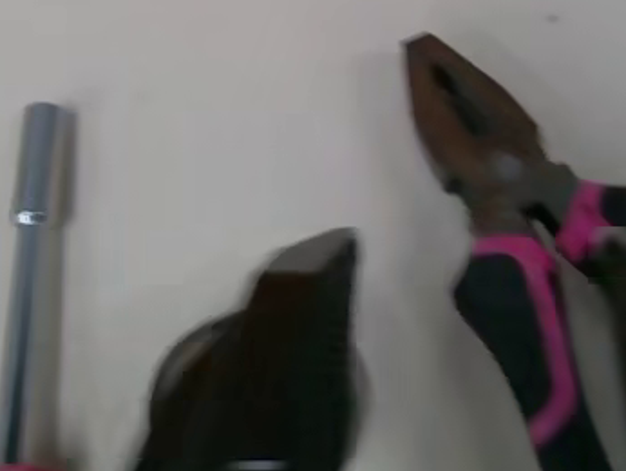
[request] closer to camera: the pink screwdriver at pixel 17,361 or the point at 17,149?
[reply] pink screwdriver at pixel 17,361
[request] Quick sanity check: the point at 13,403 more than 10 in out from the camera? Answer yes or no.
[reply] No.
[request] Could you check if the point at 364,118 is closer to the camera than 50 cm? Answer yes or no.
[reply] Yes.
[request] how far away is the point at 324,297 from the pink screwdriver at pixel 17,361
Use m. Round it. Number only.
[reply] 0.11
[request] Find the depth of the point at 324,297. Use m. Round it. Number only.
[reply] 0.08
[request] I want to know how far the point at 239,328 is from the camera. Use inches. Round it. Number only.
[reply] 3
